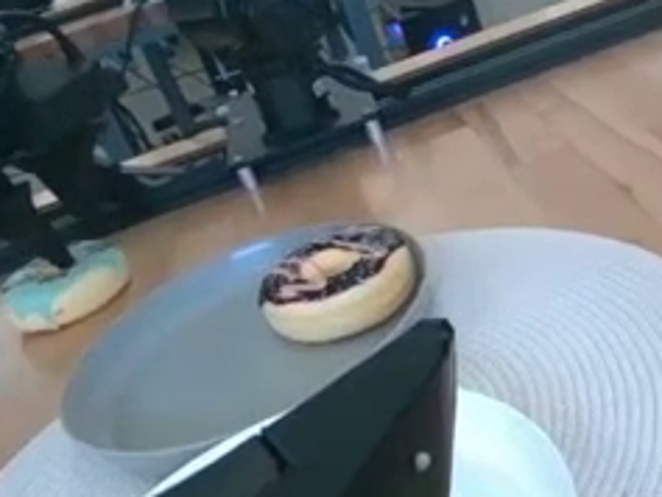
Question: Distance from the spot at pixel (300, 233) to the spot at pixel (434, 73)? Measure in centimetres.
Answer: That's roughly 28.8 cm.

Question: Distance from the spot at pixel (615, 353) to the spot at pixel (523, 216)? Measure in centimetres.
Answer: That's roughly 16.3 cm.

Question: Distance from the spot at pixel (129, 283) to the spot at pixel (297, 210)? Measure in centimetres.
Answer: That's roughly 12.2 cm.

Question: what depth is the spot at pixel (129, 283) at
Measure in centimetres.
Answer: 66.8 cm or so.

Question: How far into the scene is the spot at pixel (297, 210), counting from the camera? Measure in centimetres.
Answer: The camera is 67.5 cm from the spot at pixel (297, 210).

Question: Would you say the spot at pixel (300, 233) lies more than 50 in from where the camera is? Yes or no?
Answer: No

